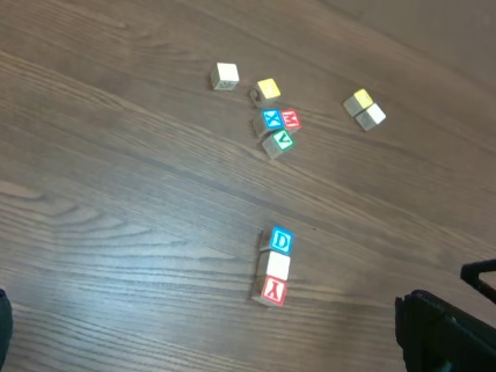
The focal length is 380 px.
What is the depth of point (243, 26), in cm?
63.4
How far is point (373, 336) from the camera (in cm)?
52.6
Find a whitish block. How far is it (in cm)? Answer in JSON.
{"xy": [225, 74], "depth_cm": 54.9}
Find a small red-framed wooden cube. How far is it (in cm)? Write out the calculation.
Location: (271, 287)
Opposite edges: (266, 305), (273, 277)
Size in the image = sqrt((273 - 266)^2 + (305 - 277)^2) = 29 px
Actual size: about 3.5 cm
Depth = focal length * actual size / size in the image = 380 * 3.5 / 29 = 45.9 cm
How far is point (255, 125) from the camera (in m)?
0.572
